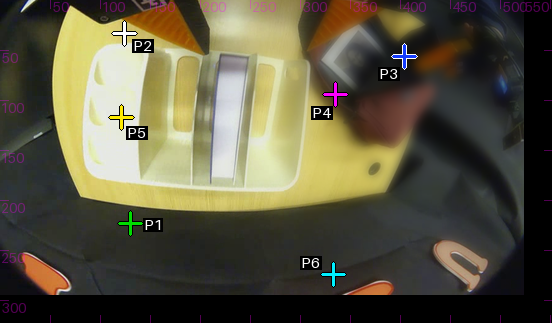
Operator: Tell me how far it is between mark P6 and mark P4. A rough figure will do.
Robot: 41 cm
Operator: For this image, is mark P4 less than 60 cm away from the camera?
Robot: yes
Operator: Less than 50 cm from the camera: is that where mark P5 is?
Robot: yes
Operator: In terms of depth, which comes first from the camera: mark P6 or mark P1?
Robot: mark P6
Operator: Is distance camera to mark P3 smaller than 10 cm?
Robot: no
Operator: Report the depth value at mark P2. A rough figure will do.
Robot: 28 cm
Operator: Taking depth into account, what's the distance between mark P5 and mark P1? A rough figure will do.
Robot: 30 cm
